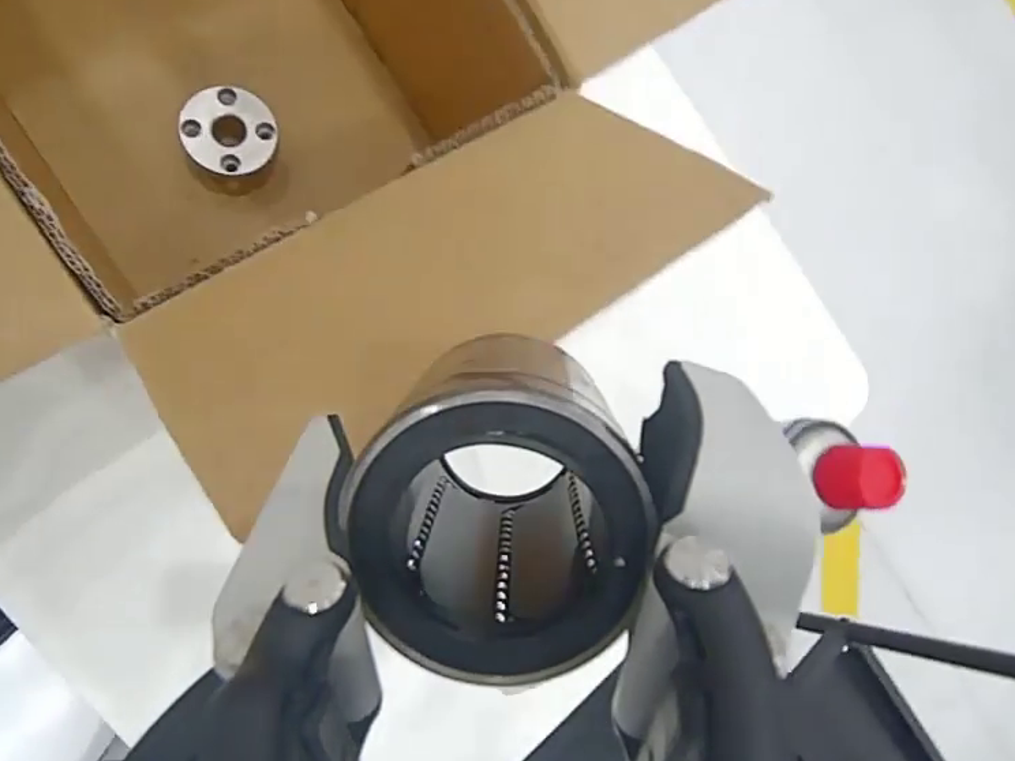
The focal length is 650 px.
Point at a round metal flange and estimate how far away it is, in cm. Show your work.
Position in the image: (228, 131)
Edges: (206, 89), (249, 176)
Span in pixels = sqrt((249 - 206)^2 + (176 - 89)^2) = 97 px
True span ≈ 5.8 cm
Distance = focal length * true span / span in pixels = 650 * 5.8 / 97 = 38.9 cm
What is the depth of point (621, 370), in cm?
48.4
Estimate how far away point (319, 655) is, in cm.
8.4
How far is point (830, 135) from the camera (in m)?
1.430
